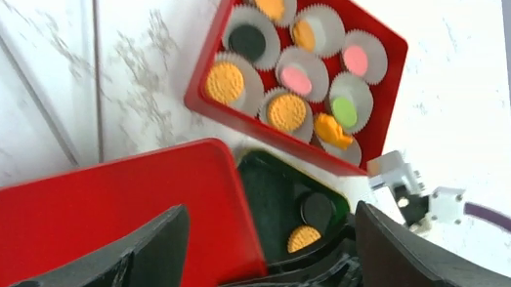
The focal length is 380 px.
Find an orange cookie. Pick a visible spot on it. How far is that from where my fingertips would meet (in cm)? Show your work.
Where the fingertips would meet: at (270, 212), depth ≈ 14.9 cm
Orange cookie: at (286, 108), depth ≈ 46.7 cm
Ahead = object depth - fingertip depth = 46.7 - 14.9 = 31.8 cm
Right of the fingertips ≈ 1.7 cm
Down from the fingertips ≈ -8.6 cm
Distance = sqrt(ahead^2 + right^2 + down^2) = sqrt(31.8^2 + 1.7^2 + (-8.6)^2) = 33.0 cm
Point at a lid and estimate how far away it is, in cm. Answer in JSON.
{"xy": [20, 231], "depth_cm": 28.6}
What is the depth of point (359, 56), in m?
0.537
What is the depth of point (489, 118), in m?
0.706
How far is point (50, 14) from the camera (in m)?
0.373
